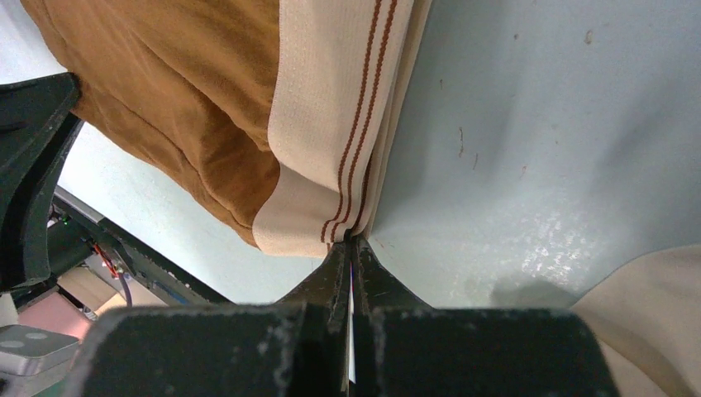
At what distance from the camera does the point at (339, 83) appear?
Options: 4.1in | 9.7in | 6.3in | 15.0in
4.1in
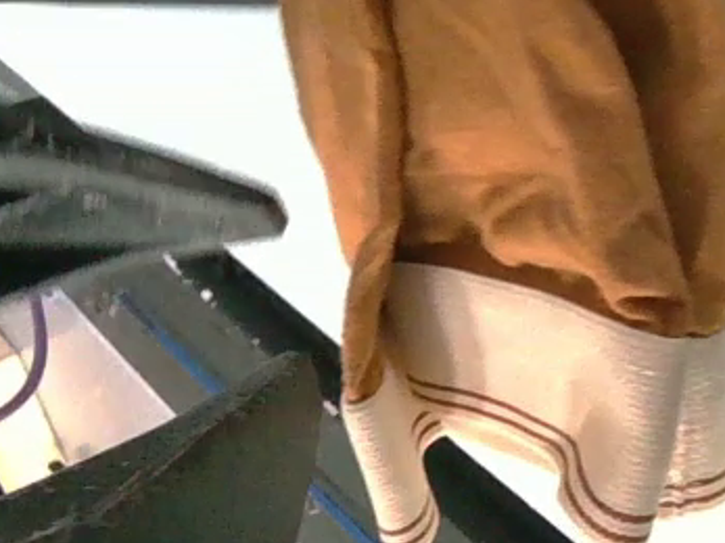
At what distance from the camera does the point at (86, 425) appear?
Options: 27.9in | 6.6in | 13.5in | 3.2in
27.9in
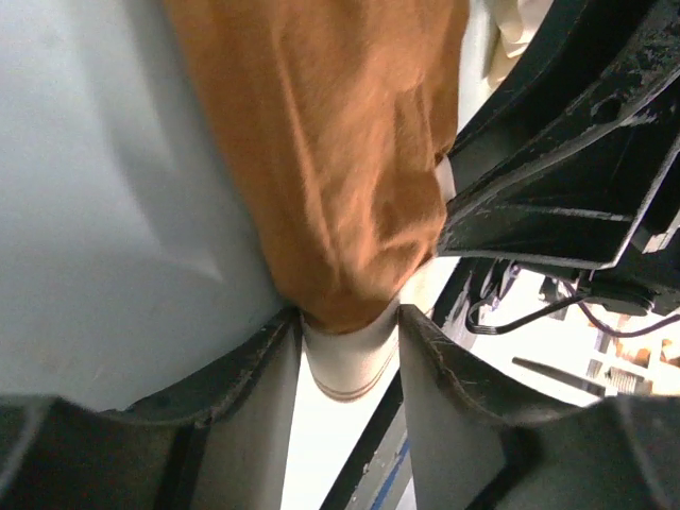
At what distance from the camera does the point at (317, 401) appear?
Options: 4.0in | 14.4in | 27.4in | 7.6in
7.6in
